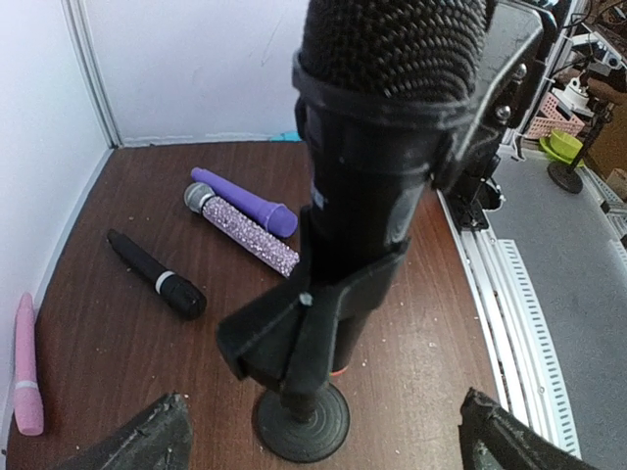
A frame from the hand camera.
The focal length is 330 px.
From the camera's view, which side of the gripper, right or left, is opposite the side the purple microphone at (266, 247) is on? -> Right.
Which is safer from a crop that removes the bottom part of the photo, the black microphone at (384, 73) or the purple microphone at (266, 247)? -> The black microphone.
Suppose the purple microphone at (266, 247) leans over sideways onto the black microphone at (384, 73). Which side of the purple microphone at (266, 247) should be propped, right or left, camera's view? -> Right.
